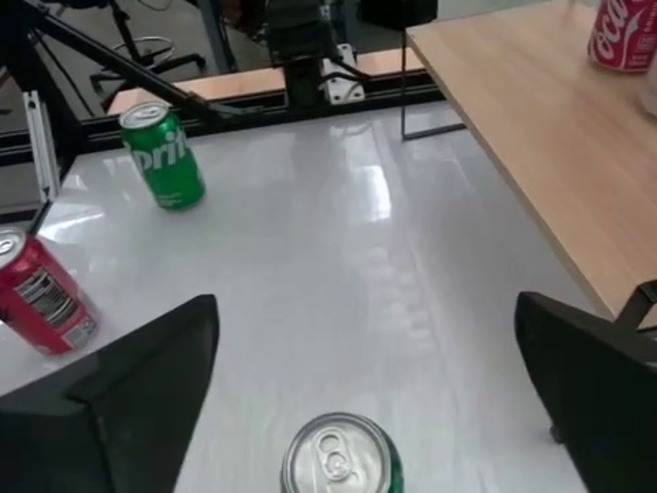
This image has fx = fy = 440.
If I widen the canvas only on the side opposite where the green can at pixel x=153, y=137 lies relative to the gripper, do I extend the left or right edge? Right
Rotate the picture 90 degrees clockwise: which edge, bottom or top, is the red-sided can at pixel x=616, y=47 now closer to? Bottom
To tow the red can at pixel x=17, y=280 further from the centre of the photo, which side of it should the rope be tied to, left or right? Left
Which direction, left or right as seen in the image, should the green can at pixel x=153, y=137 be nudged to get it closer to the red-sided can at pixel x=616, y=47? Right
